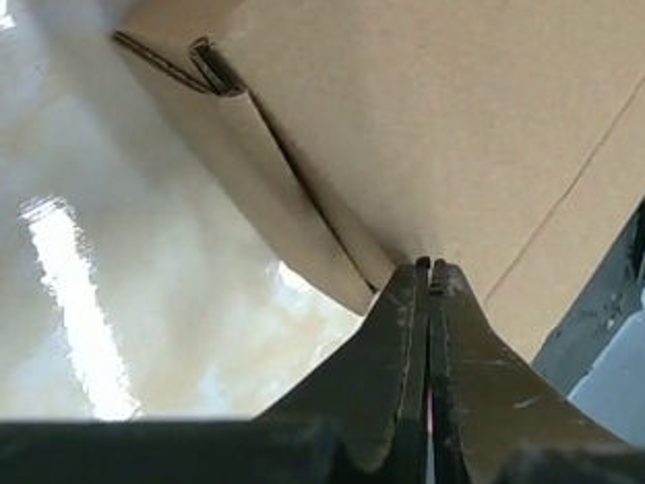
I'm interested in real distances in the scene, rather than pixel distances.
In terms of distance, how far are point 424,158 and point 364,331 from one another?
45mm

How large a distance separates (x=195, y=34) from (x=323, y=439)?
0.087 meters

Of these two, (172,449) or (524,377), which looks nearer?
(172,449)

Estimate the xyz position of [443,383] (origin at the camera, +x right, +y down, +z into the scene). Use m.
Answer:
(0.014, 0.016, 0.090)

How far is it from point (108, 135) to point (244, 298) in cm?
6.3

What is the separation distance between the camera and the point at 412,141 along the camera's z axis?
0.462 ft

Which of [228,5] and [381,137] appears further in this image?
[381,137]

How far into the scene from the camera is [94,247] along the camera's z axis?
15.1 centimetres

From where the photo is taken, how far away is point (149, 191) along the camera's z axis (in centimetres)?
15.4

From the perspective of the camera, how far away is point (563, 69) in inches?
6.30

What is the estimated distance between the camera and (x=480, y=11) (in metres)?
0.142

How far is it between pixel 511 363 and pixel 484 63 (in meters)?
0.070

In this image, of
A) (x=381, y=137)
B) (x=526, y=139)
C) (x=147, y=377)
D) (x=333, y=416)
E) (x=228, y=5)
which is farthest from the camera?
(x=147, y=377)

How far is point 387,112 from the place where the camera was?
0.135 metres

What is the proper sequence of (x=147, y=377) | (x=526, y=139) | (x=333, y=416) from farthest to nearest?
(x=147, y=377)
(x=526, y=139)
(x=333, y=416)

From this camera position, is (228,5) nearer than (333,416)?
No

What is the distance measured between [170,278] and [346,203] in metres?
0.050

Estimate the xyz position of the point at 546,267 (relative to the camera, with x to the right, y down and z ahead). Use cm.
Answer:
(4.9, 0.6, 17.3)

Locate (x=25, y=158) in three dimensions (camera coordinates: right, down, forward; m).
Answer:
(-0.046, -0.013, 0.131)

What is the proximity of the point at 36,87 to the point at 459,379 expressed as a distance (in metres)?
0.079

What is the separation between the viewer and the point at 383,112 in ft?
0.443

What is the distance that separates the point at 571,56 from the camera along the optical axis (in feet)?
0.527

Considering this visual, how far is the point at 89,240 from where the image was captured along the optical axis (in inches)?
5.86
